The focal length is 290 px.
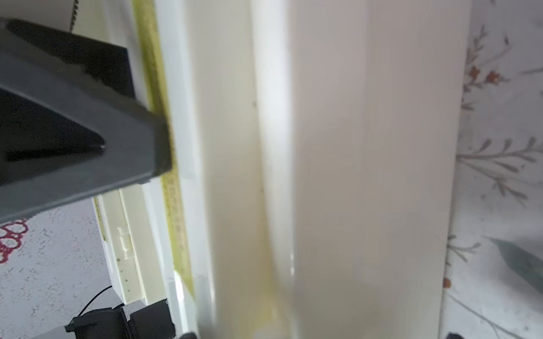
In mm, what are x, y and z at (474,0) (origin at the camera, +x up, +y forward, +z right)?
(56, 93, 72)

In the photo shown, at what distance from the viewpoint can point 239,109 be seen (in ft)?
0.213

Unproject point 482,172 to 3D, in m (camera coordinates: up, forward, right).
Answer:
(-0.001, 0.097, 0.080)

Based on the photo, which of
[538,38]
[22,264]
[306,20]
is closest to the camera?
[306,20]

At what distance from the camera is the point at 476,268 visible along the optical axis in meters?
0.102

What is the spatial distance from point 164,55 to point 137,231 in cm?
24.3

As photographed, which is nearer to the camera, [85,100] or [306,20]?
[306,20]

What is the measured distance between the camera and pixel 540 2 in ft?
0.255

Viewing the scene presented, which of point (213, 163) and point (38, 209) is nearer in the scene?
point (213, 163)

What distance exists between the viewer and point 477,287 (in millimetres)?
103

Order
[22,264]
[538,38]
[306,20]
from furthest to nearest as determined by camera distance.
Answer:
[22,264] → [538,38] → [306,20]

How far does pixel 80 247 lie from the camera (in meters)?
0.721

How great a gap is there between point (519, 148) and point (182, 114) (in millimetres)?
106

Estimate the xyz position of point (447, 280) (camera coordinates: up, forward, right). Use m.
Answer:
(-0.046, 0.113, 0.078)

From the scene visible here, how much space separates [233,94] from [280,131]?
0.50 inches

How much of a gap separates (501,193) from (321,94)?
8.3 centimetres

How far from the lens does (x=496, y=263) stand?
0.314ft

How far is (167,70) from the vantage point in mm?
73

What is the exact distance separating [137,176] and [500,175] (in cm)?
11.9

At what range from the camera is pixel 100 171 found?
87 mm

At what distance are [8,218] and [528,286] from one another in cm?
17.1

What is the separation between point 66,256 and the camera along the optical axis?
0.708 m
